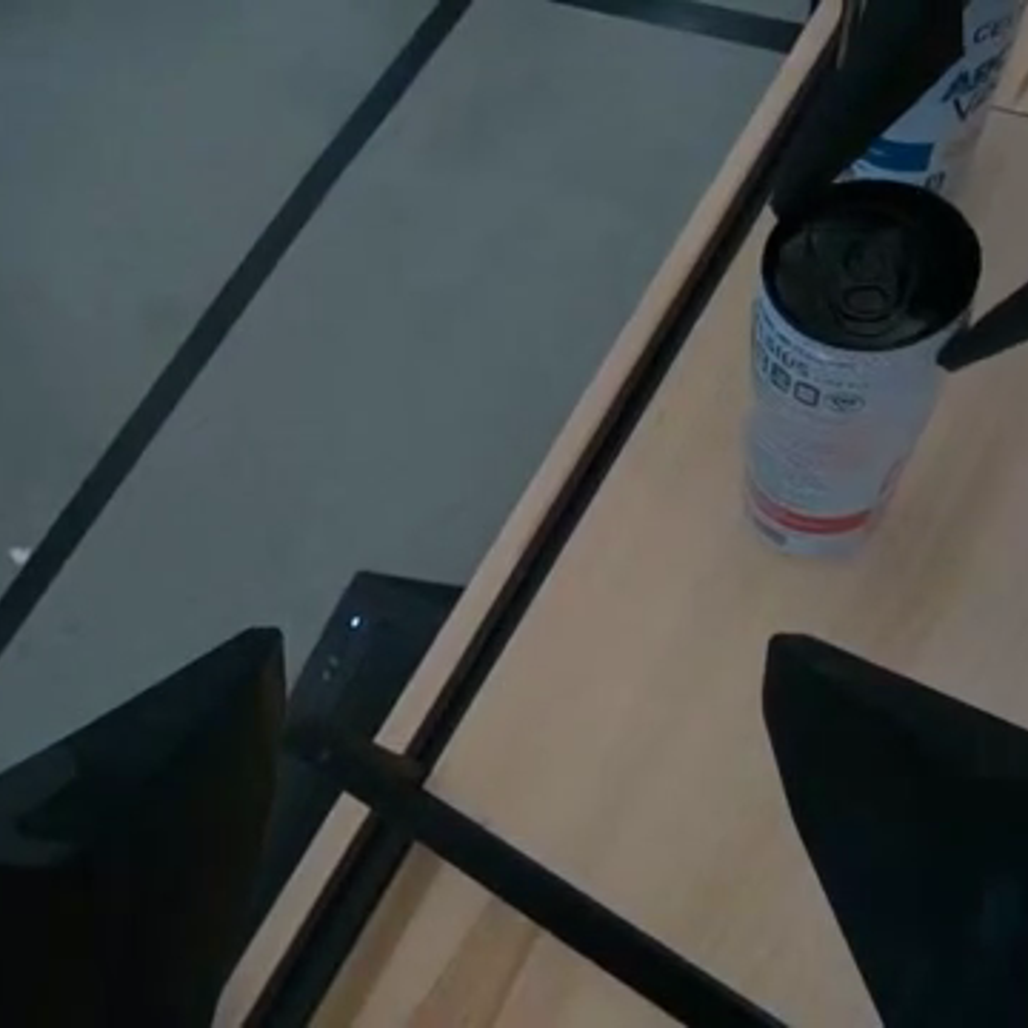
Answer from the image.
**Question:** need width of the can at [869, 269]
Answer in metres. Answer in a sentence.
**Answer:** Measured across, the can at [869, 269] comes to 0.052 metres.

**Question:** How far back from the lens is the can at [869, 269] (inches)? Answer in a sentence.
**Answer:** In camera coordinates, the can at [869, 269] has a depth of 9.5 inches.

